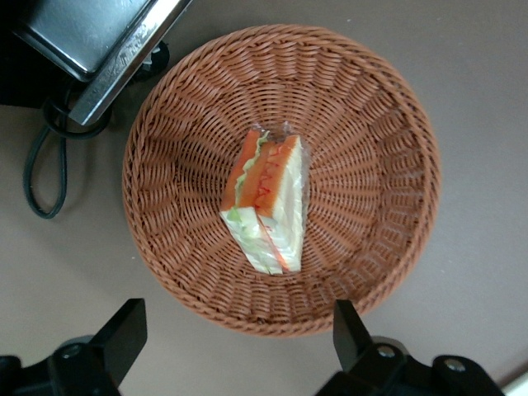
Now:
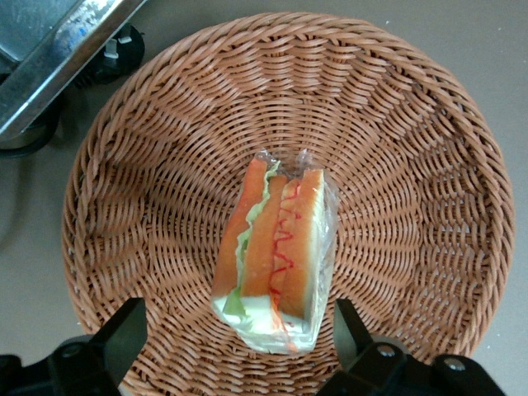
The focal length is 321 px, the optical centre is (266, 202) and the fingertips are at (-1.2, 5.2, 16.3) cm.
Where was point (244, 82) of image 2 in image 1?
[241, 74]
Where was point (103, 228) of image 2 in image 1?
[148, 183]
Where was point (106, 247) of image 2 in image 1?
[151, 197]
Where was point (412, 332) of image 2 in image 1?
[374, 255]
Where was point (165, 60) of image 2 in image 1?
[185, 64]
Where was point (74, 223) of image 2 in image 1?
[130, 180]
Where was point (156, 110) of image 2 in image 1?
[180, 99]
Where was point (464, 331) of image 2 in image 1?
[407, 249]
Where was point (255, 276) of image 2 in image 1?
[245, 199]
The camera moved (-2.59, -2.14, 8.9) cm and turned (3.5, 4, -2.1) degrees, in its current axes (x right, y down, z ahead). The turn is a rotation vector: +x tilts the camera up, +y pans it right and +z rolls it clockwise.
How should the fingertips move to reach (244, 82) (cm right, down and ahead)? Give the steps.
Match in image 1: (241, 74)
Lens distortion: small
Corrected for the turn = (241, 74) rotated by (-3.5, -4, 2.1) degrees = (223, 94)
Shift in x = 223 - 244 = -21 px
Pixels from centre = 223 - 266 = -43 px
Depth = (focal length * move right - pixels from centre * move ahead) / shift = (321 * (-2.59) - (-43) * 8.9) / (-21) = (-831.39 - (-382.7)) / (-21) = -448.69 / (-21) = 21.4 cm
Right of the camera = (x - centre x) * depth / focal length = (244 - 266) * 21.4 / 321 = -1.5 cm
Down from the camera = (y - centre y) * depth / focal length = (82 - 202) * 21.4 / 321 = -8.0 cm
Offset = (right, down, depth) - fingertips = (-1.5, -8.0, 21.4) - (-1.2, 5.2, 16.3) = (-0.3, -13.2, 5.1) cm
Would closing now pinch that exact spot? no
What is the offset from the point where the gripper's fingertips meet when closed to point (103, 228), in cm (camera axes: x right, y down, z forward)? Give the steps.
Match in image 1: (148, 183)
Lens distortion: small
Corrected for the turn = (148, 183) rotated by (-3.5, -4, 2.1) degrees = (123, 198)
Shift in y = 198 - 228 = -30 px
Pixels from centre = 198 - 202 = -4 px
Depth = (focal length * move down - pixels from centre * move ahead) / shift = (321 * (-2.14) - (-4) * 8.9) / (-30) = (-686.94 - (-35.6)) / (-30) = -651.34 / (-30) = 21.7 cm
Right of the camera = (x - centre x) * depth / focal length = (103 - 266) * 21.7 / 321 = -11.0 cm
Down from the camera = (y - centre y) * depth / focal length = (228 - 202) * 21.7 / 321 = 1.8 cm
Offset = (right, down, depth) - fingertips = (-11.0, 1.8, 21.7) - (-1.2, 5.2, 16.3) = (-9.8, -3.4, 5.4) cm
Would closing now pinch that exact spot? no
